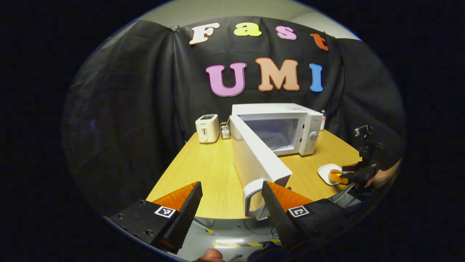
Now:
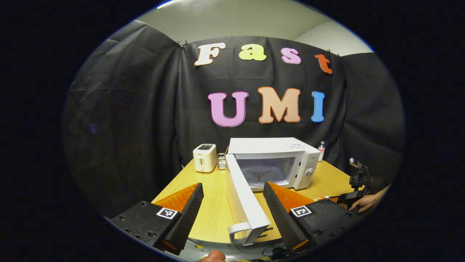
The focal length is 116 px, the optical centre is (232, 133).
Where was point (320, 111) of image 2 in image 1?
[318, 82]
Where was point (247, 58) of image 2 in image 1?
[243, 34]
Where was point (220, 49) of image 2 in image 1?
[214, 28]
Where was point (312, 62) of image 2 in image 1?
[307, 39]
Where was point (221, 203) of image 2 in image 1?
[229, 170]
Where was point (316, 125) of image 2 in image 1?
[316, 95]
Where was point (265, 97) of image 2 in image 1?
[263, 67]
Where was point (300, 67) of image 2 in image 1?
[296, 43]
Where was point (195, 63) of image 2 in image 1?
[190, 42]
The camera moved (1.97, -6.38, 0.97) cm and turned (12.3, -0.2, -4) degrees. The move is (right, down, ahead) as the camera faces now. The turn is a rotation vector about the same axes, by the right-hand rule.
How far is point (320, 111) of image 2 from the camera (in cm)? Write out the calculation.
Match in image 1: (318, 82)
Lens distortion: too large to triangulate
Estimated depth ≈ 75.9 cm
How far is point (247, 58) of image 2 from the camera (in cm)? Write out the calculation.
Match in image 1: (243, 34)
Lens distortion: too large to triangulate
Estimated depth ≈ 75.2 cm
